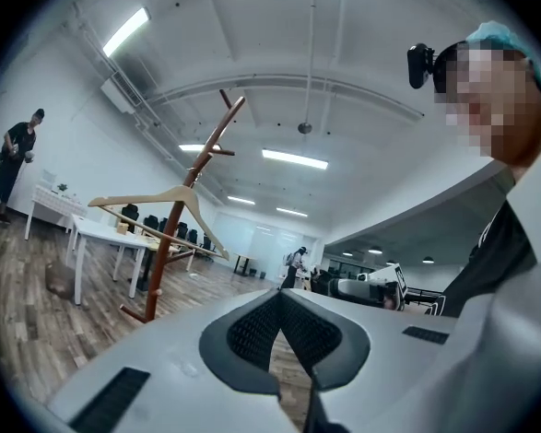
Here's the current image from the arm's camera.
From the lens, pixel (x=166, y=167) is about 355 centimeters away.
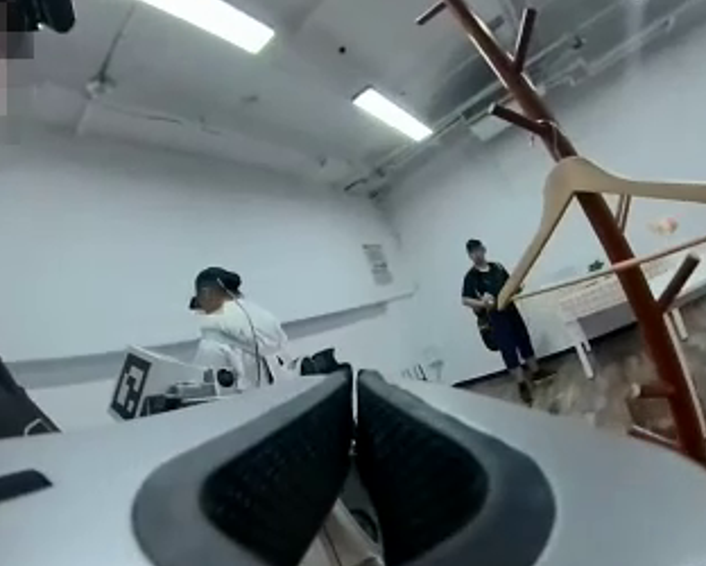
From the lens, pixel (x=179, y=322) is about 226 centimeters away.
